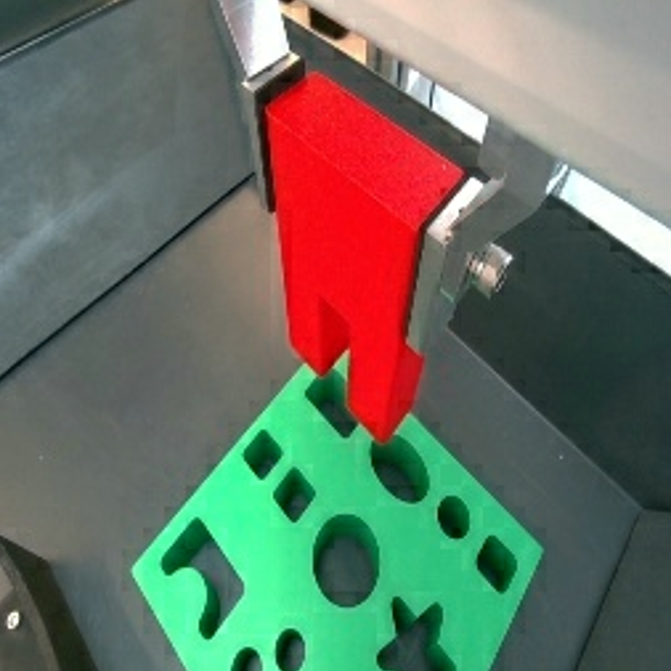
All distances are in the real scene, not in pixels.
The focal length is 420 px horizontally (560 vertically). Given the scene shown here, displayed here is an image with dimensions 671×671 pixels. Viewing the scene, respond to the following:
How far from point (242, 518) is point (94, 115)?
1.266 feet

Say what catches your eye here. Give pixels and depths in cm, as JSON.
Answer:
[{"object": "green slab", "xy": [340, 542], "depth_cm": 36.8}]

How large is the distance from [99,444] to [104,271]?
0.533 feet

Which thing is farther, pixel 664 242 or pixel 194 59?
pixel 664 242

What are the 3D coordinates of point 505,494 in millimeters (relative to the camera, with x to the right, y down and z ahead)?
(160, 113, 392)

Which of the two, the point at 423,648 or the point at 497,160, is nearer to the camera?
the point at 497,160

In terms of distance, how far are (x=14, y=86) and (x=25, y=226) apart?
106 mm

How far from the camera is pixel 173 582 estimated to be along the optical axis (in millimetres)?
307

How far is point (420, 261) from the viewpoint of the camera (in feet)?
0.373

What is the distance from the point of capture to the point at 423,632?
336mm

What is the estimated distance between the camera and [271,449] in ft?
1.257

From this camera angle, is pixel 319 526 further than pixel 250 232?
No

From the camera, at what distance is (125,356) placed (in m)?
0.447

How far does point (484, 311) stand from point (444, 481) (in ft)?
0.494

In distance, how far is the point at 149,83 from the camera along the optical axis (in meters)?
0.490

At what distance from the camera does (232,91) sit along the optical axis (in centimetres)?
55.5

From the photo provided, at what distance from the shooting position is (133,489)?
15.17 inches

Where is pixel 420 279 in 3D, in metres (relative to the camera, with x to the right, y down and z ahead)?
(0.024, -0.012, 0.116)
